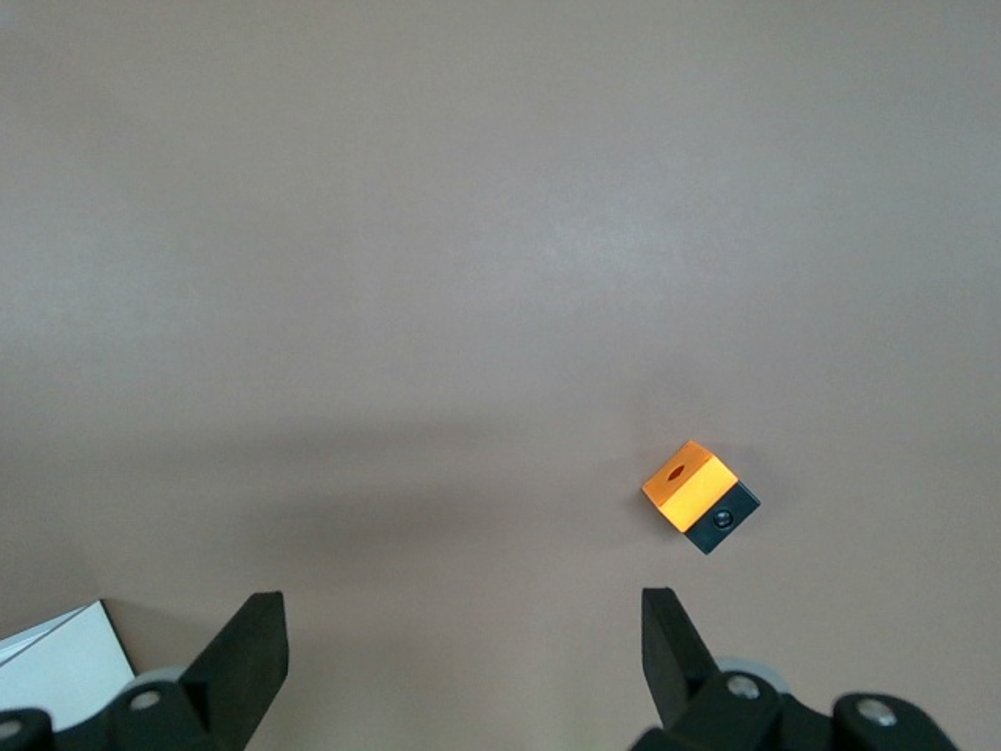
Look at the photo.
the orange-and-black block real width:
8.7 cm
